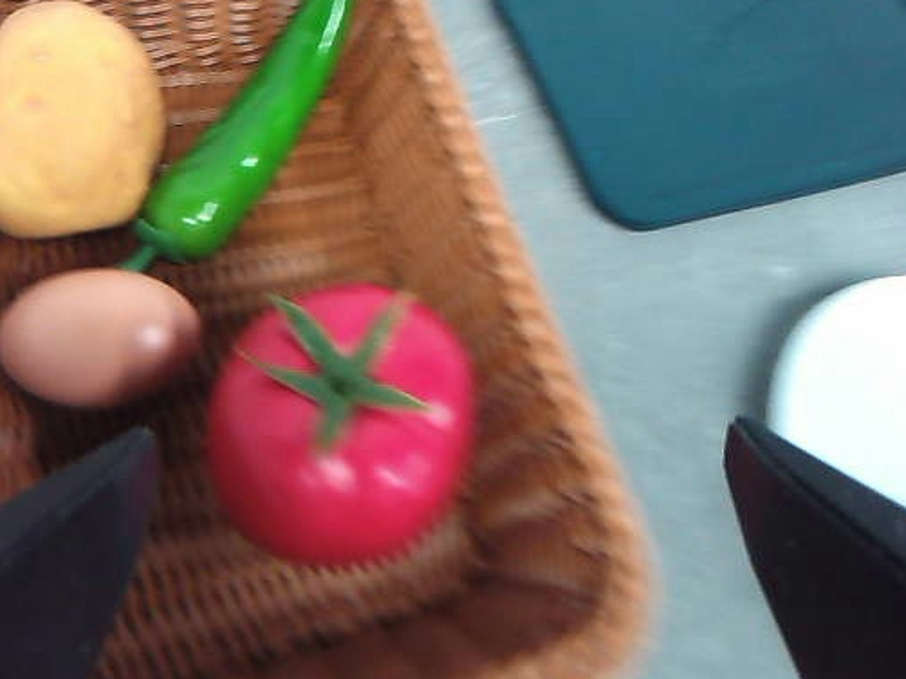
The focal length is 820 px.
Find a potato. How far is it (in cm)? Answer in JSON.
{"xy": [58, 118], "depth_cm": 26.4}
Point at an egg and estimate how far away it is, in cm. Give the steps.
Pixel: (94, 334)
Edge pixels: (98, 269), (98, 407)
Apparent size = 407 - 269 = 138 px
Real size ≈ 4.2 cm
Distance = focal length · real size / apparent size = 820 · 4.2 / 138 = 25.0 cm
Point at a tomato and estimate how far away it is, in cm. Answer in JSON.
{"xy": [343, 427], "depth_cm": 22.0}
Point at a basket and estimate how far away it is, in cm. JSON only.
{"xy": [450, 194], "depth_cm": 29.5}
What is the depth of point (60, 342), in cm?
24.9
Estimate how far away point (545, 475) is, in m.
0.255
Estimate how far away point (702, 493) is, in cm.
31.5
